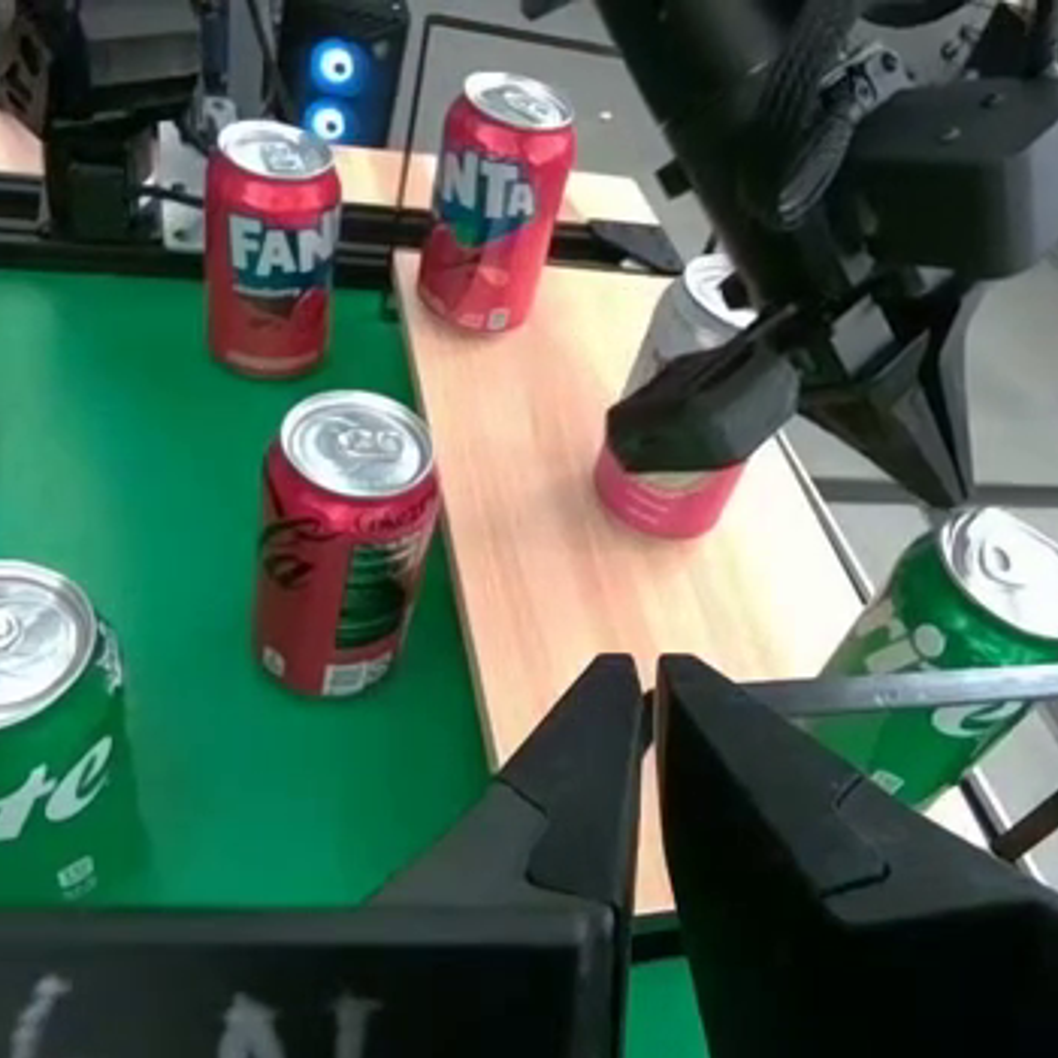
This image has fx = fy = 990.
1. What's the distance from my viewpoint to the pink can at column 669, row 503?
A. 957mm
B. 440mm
B. 440mm
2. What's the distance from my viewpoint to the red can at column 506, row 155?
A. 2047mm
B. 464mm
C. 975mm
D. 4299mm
B. 464mm
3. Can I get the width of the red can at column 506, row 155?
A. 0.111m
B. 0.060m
B. 0.060m
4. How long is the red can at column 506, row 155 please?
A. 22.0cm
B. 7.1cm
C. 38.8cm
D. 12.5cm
D. 12.5cm
